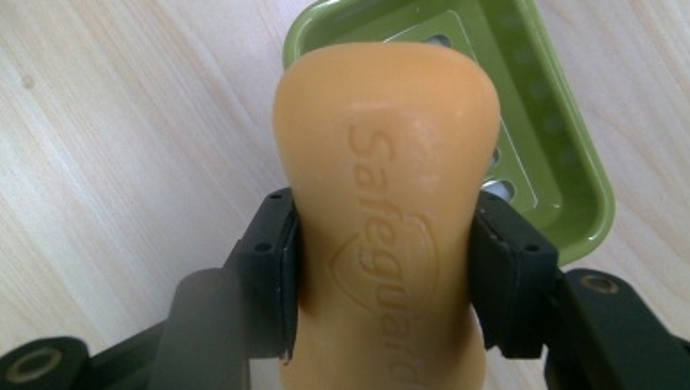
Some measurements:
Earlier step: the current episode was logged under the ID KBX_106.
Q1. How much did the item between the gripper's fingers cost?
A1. The photo doesn't show a price, so I can't tell what it cost.

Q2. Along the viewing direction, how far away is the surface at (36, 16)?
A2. 18.0 centimeters

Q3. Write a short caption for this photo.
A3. Gripper holding an orange Safeguard soap bar

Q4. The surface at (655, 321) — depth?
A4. 5.7 centimeters

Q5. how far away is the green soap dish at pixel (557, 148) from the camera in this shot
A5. 15.2 centimeters

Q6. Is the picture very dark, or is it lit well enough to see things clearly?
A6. Lit well enough

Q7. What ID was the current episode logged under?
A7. KBX_106

